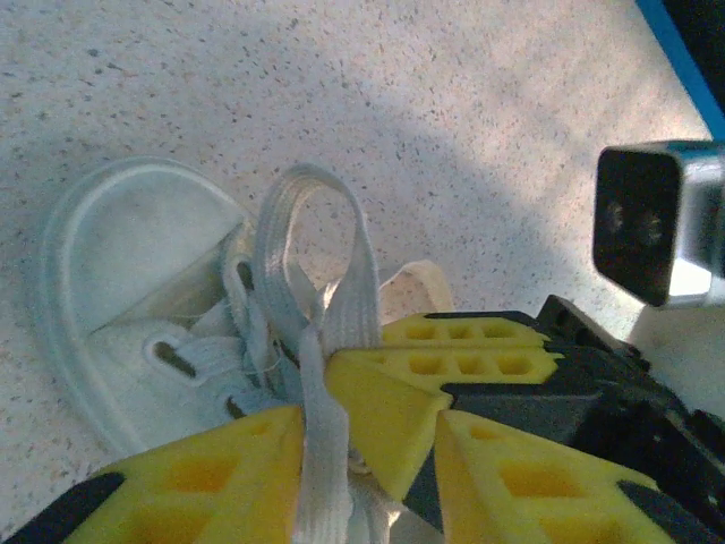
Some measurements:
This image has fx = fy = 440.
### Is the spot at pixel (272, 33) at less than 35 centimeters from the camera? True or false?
True

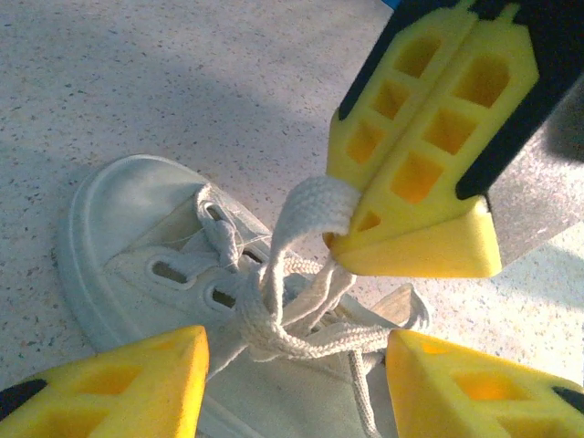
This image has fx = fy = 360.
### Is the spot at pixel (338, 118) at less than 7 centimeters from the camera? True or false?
False

